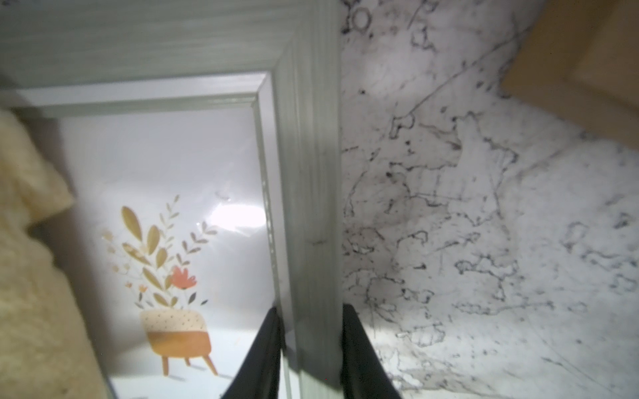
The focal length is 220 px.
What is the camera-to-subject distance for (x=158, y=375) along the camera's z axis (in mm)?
106

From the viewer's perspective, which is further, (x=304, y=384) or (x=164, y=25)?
(x=304, y=384)

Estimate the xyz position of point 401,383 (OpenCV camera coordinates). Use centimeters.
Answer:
(4.1, 8.2, 10.4)

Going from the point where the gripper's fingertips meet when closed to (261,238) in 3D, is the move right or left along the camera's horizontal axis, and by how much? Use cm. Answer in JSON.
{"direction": "left", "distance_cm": 1.9}

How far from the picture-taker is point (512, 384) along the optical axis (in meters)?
0.099

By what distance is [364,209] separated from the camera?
0.262 feet

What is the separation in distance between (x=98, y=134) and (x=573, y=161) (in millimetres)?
150

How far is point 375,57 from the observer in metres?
0.065

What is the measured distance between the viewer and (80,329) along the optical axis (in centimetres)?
9.5

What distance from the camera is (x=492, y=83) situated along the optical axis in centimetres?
6.5

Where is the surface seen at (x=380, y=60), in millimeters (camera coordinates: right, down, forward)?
(20, -37, 66)

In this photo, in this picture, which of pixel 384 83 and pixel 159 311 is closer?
pixel 384 83

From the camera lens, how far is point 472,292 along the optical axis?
88mm

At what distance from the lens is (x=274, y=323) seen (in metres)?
0.081

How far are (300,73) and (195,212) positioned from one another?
0.056 metres

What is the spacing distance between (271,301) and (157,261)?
46mm

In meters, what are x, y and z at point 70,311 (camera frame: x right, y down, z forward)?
(-0.099, 0.045, 0.092)

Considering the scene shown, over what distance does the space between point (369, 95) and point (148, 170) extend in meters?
0.076

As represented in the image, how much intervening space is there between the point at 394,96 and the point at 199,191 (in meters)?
0.070

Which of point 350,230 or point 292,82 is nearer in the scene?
point 292,82

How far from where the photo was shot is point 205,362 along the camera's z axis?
0.332 ft

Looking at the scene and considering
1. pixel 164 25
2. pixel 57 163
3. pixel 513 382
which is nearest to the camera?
pixel 164 25

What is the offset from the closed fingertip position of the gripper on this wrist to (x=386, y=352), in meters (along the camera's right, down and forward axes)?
(0.032, 0.015, 0.004)

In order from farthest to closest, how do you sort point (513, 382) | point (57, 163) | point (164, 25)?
point (513, 382)
point (57, 163)
point (164, 25)

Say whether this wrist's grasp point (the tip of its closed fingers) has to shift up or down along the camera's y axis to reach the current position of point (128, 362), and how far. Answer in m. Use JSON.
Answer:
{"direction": "down", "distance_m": 0.023}

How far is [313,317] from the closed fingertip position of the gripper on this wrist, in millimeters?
25

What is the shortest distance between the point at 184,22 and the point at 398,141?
0.066 meters
